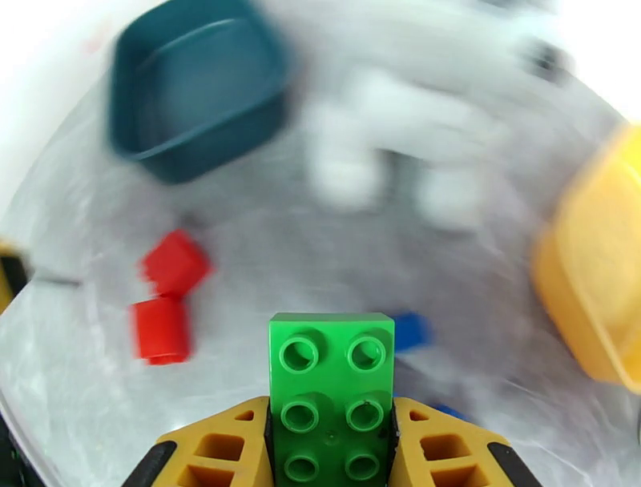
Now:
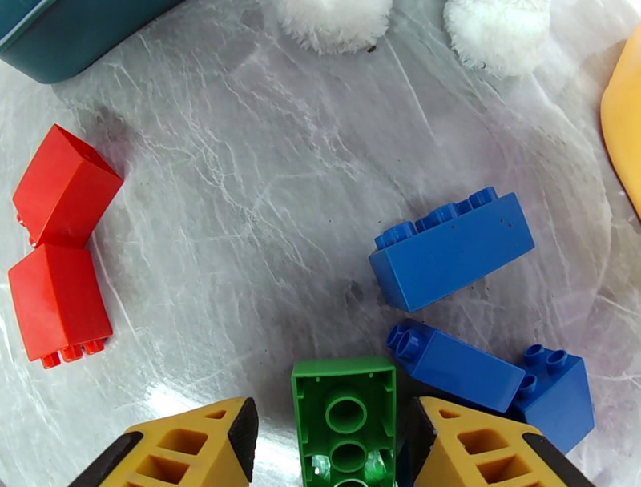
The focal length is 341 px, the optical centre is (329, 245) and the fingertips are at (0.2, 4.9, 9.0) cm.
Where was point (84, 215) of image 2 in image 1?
[187, 284]
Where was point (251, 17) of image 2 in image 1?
[296, 174]
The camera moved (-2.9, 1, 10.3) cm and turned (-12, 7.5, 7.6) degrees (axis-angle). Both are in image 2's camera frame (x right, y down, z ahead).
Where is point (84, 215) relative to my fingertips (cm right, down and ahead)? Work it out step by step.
In image 1: (187, 284)
Lens distortion: too large to triangulate
Depth by eye ≈ 10.7 cm
Right of the camera ≈ -9.8 cm
Down from the camera ≈ -1.2 cm
Offset = (right, down, depth) − fingertips = (-9.8, -1.2, 10.7) − (0.2, 4.9, 9.0) = (-10.0, -6.1, 1.7) cm
If I closed now, would that point be between the fingertips? no
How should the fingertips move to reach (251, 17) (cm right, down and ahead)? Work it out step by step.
In image 1: (296, 174)
Lens distortion: too large to triangulate
Depth by eye ≈ 13.1 cm
Right of the camera ≈ -3.7 cm
Down from the camera ≈ -11.0 cm
Offset = (right, down, depth) − fingertips = (-3.7, -11.0, 13.1) − (0.2, 4.9, 9.0) = (-3.9, -15.9, 4.1) cm
If I closed now, would that point be between the fingertips? no
